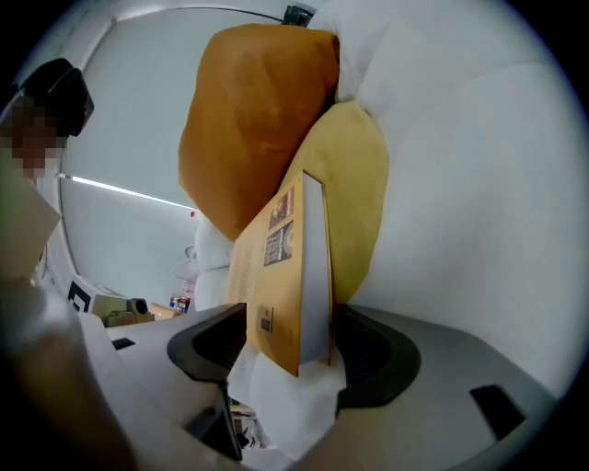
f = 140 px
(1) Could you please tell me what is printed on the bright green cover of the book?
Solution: The book's cover is actually yellow-orange rather than green, and it has small pictures printed on it.
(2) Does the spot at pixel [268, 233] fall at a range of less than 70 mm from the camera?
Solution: no
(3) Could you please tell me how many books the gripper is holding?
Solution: The gripper is holding one book.
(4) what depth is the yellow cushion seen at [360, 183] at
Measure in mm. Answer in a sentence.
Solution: Measured from the camera, the yellow cushion seen at [360, 183] is 90 mm away.
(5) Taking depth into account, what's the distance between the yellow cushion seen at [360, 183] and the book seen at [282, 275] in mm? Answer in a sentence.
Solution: The yellow cushion seen at [360, 183] and the book seen at [282, 275] sit about 91 mm from each other.
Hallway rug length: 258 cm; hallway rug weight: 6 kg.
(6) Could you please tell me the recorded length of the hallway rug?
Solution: 258 cm.
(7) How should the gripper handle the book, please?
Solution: Please keep a firm but gentle grip on both covers so that the book stays closed and its pages aren't bent.
